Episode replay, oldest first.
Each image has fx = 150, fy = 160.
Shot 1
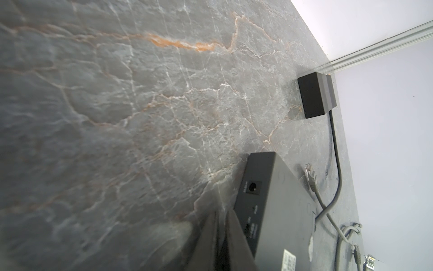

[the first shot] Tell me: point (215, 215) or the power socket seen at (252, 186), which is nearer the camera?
Closer: point (215, 215)
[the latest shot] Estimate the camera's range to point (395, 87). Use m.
Maybe 0.52 metres.
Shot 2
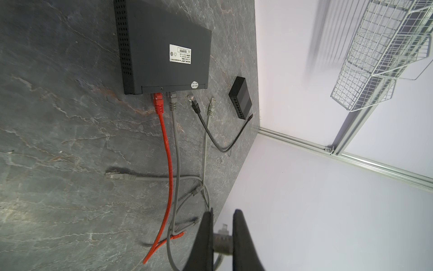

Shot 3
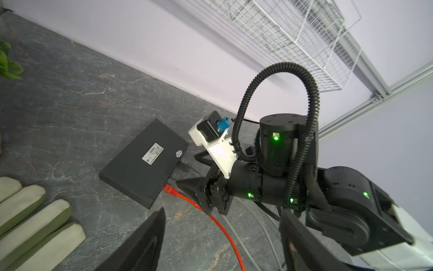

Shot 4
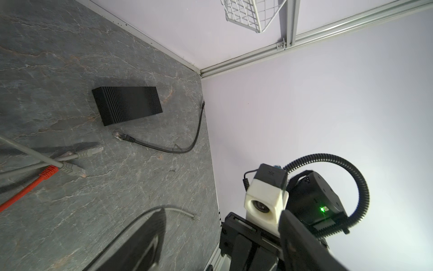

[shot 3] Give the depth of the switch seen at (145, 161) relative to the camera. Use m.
I'd say 0.31 metres.
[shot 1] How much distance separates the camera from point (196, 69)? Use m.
About 0.11 metres.
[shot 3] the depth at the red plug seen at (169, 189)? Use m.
0.32 metres from the camera.
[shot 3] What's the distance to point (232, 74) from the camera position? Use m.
Approximately 0.54 metres.
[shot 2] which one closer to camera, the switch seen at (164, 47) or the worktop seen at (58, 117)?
Pretty sure it's the worktop.
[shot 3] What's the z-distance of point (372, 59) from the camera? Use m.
It's roughly 0.53 metres from the lens.
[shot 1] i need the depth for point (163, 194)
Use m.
It's 0.08 metres away.
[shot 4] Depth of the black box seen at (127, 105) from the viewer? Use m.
Estimated at 0.32 metres.
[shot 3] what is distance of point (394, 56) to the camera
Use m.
It's roughly 0.53 metres from the lens.
